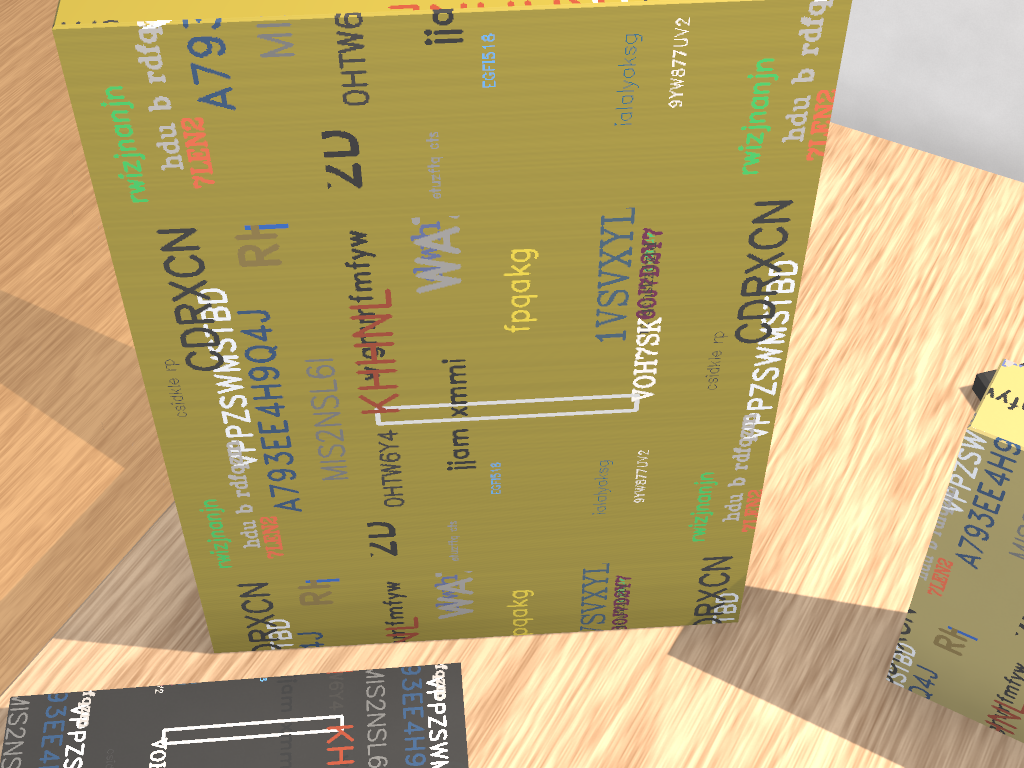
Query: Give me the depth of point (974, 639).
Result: Relative to the camera, point (974, 639) sits at a depth of 56.2 cm.
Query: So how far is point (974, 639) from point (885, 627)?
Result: The distance of point (974, 639) from point (885, 627) is about 6.4 cm.
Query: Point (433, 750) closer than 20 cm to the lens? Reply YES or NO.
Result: NO
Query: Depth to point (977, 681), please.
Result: The z-distance from the camera to point (977, 681) is 57.6 cm.
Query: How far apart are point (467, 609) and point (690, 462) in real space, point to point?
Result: Straight-line distance, point (467, 609) to point (690, 462): 11.6 cm.
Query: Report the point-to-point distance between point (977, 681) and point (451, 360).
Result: Measured point to point, point (977, 681) and point (451, 360) are 24.0 cm apart.
